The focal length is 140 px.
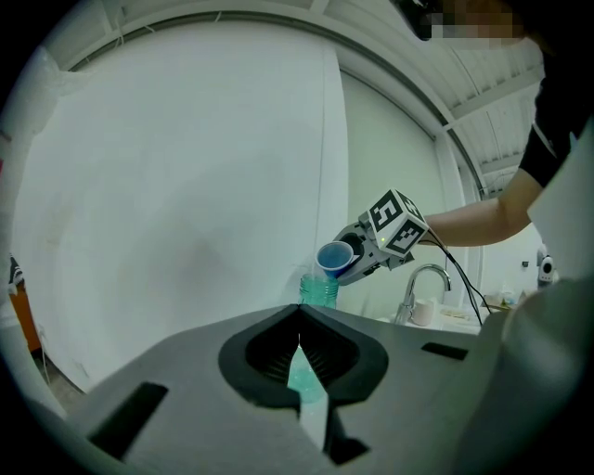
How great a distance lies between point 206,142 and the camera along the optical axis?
288 mm

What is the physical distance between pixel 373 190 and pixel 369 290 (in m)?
0.47

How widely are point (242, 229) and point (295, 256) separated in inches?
5.54

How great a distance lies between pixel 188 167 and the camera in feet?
0.90

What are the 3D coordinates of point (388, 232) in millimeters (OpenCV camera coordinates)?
(126, -6, 174)

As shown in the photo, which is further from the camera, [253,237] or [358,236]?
[253,237]

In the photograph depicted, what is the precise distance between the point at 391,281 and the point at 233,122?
0.90 m

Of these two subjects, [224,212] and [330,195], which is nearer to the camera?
[224,212]

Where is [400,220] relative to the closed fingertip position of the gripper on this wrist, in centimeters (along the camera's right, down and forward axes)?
(12.8, -7.5, 5.0)

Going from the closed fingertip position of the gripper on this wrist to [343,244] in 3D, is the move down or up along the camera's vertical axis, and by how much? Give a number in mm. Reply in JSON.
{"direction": "up", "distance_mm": 37}

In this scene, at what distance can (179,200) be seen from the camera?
26.6cm

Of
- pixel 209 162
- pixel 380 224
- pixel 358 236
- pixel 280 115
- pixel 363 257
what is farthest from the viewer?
pixel 280 115

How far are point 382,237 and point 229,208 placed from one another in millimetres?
309

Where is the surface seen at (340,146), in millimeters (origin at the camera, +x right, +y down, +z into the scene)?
(142, -299, 405)

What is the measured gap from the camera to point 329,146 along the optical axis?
15.45 inches

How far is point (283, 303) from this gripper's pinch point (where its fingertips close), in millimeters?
245

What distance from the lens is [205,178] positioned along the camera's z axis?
28.6 cm

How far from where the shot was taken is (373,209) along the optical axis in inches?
8.47

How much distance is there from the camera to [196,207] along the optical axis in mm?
278

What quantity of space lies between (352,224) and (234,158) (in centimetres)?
32.6

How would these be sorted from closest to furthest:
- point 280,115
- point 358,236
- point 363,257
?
point 363,257 < point 358,236 < point 280,115

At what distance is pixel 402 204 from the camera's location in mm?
163

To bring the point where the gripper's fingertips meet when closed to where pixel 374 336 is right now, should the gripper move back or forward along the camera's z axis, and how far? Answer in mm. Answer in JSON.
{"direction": "back", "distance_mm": 57}

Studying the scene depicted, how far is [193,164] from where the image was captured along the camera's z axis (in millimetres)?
277

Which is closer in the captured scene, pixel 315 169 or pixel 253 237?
pixel 253 237

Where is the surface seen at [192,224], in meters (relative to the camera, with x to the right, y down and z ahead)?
(-0.237, -0.026, 0.274)

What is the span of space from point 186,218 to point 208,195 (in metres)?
0.07
